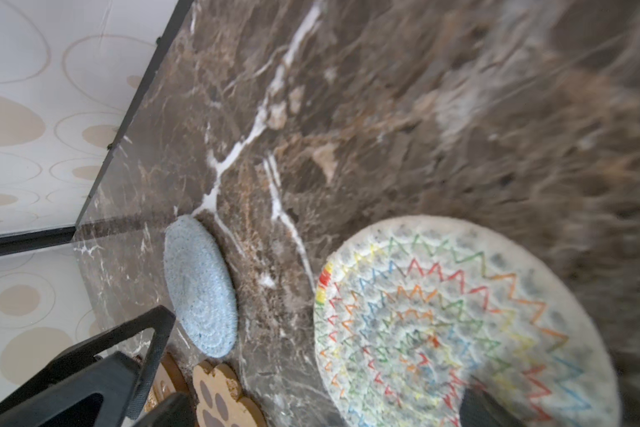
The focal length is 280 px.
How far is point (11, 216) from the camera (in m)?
0.478
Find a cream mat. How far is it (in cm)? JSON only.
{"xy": [448, 344], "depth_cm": 9.5}
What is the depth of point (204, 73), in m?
0.163
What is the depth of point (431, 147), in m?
0.092
